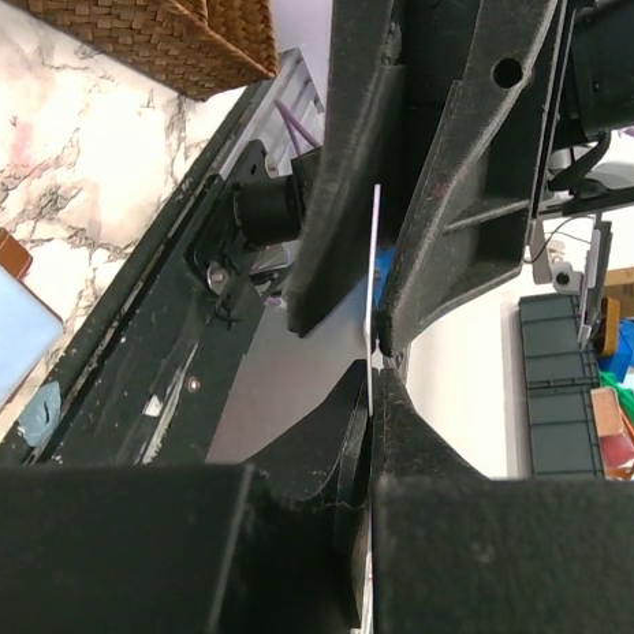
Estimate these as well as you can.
In the left-right direction, the woven basket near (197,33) is displaced from the claw by 0.13 meters to the left.
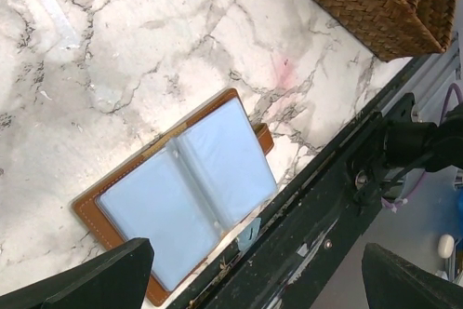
In the left-right direction, the woven basket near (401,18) is displaced from the claw by 0.14 meters to the right.
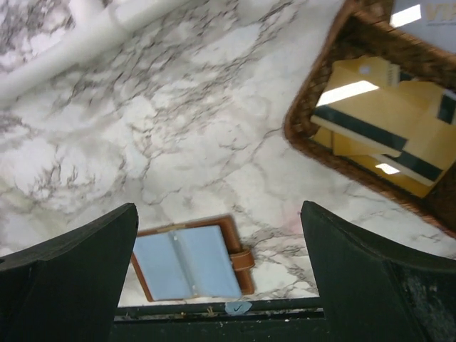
In the left-right direction, the woven basket near (361,31) is displaced from the claw by 0.10 meters to the right.
